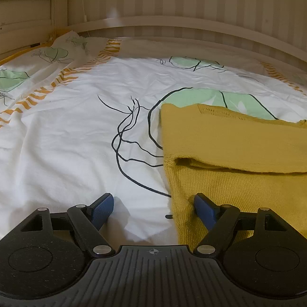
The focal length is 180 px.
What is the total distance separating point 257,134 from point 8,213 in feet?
0.91

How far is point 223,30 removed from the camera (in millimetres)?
744

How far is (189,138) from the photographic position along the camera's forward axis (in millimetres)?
184

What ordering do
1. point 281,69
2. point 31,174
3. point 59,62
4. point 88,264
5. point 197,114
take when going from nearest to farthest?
point 88,264 → point 31,174 → point 197,114 → point 59,62 → point 281,69

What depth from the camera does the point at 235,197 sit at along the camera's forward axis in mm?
128

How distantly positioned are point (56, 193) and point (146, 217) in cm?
7.4

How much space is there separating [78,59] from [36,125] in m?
0.52

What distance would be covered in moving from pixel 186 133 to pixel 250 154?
0.07 meters

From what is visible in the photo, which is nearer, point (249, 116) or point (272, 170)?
point (272, 170)

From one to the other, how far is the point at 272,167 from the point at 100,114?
0.23 metres

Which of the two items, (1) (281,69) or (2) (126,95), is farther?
(1) (281,69)

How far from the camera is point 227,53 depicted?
28.96 inches

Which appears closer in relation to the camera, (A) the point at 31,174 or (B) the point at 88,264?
(B) the point at 88,264

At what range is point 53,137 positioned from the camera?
0.622ft

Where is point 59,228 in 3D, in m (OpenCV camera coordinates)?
(-0.051, 0.040, 0.079)

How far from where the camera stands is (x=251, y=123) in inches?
8.59

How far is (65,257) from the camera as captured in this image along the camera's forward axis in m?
0.05

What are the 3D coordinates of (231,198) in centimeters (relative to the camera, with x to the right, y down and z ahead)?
(6.2, 3.5, 12.7)

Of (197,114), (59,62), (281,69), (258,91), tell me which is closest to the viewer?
(197,114)

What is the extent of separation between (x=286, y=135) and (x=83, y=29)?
1176mm

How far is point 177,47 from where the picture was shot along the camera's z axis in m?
0.77

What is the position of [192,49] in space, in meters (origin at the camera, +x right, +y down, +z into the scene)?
(0.195, -0.517, 0.752)

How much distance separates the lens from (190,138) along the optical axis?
18.5 centimetres
